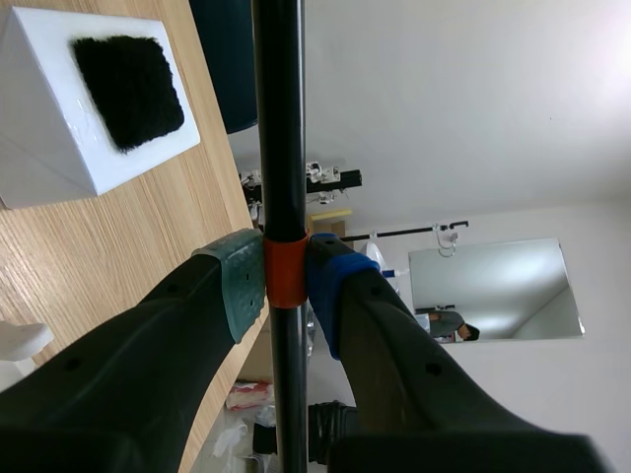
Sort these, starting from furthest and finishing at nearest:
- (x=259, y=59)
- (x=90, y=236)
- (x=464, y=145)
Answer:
(x=464, y=145)
(x=90, y=236)
(x=259, y=59)

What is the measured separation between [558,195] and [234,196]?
2.337 metres

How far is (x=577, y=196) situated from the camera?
2336 millimetres

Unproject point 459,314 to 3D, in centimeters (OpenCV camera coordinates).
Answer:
(87.8, 51.2, 244.4)

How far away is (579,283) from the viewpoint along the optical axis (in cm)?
227.6

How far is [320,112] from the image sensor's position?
172.0 cm

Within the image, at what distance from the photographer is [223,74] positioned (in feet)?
1.996

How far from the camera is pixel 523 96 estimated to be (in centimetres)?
161.8

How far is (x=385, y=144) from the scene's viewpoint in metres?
1.896

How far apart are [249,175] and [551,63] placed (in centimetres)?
140.2

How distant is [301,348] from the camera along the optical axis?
0.131 m

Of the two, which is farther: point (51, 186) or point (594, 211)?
point (594, 211)

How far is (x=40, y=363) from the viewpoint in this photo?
0.273m

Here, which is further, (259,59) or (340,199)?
(340,199)

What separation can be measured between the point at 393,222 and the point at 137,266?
2.346m

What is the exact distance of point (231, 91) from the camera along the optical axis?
2.022ft

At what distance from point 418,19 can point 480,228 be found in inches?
62.06

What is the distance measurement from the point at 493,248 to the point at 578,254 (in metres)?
0.482

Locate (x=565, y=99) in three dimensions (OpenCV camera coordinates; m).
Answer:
(1.046, -0.581, 1.635)

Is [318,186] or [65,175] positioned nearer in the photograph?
[65,175]

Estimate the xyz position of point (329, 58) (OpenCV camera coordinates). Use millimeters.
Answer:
(31, -678, 1480)

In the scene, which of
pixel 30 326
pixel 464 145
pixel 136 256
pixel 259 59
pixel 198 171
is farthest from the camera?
pixel 464 145

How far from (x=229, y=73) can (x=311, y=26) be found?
0.917 meters
